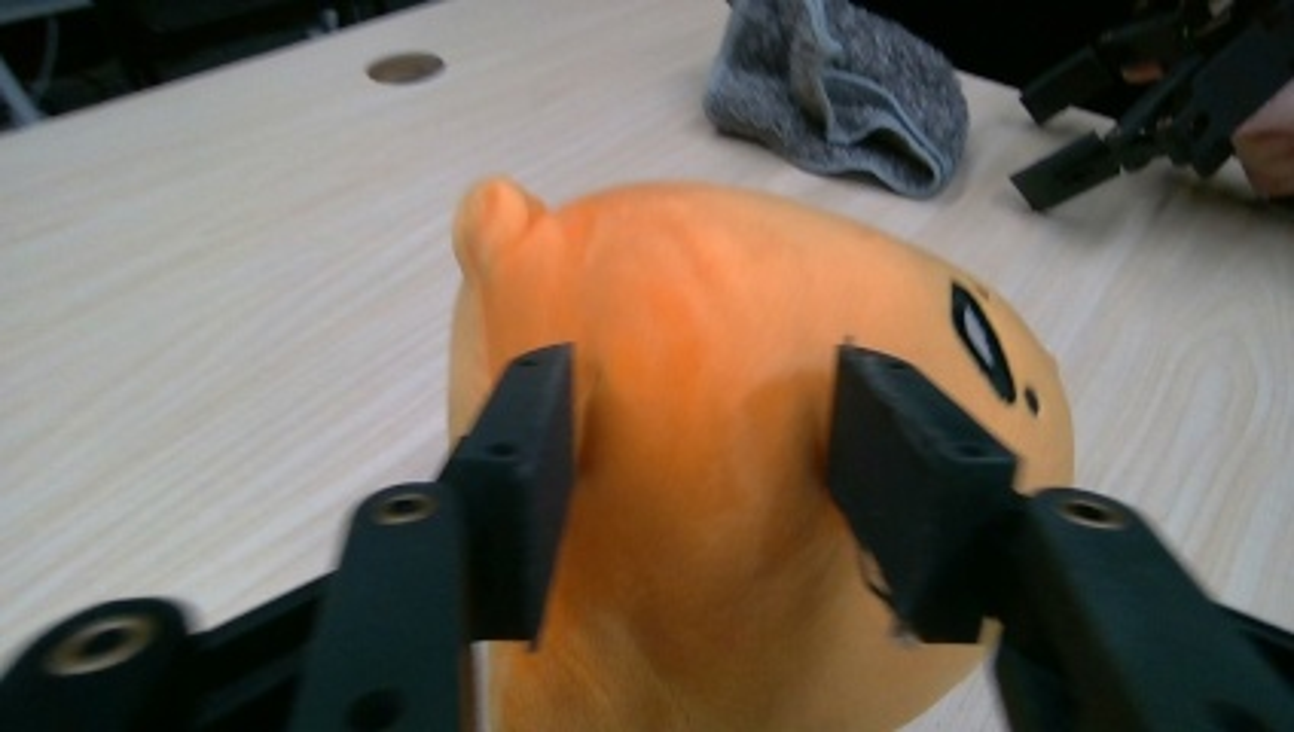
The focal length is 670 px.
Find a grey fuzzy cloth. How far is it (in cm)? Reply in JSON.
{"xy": [834, 86], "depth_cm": 33.6}
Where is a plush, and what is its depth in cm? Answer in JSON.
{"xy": [706, 285], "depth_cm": 12.1}
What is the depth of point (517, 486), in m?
0.07
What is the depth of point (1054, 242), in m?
0.31
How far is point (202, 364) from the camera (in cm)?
25.0
